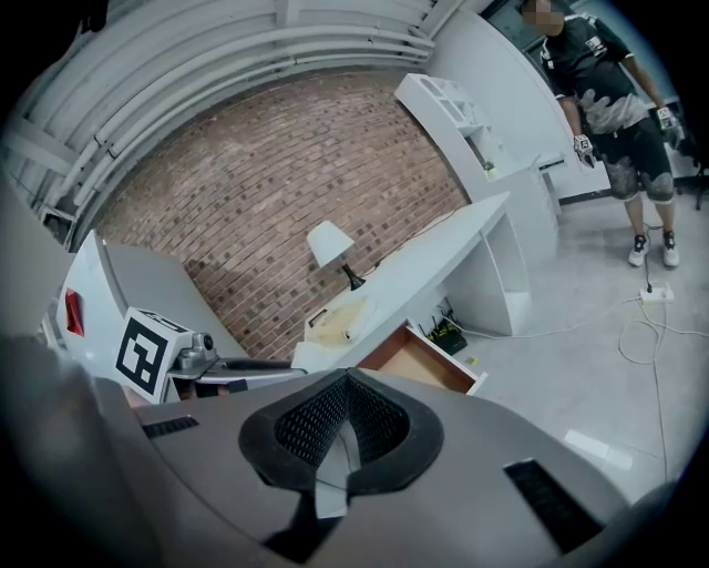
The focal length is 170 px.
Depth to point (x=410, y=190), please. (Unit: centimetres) 114.1 cm.
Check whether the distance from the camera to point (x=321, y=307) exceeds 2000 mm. No.
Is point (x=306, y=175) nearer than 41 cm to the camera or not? No.
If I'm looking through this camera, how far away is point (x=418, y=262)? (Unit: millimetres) 643 mm.
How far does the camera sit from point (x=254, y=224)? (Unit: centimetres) 86.2 cm.
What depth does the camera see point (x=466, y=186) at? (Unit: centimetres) 120.7 cm.
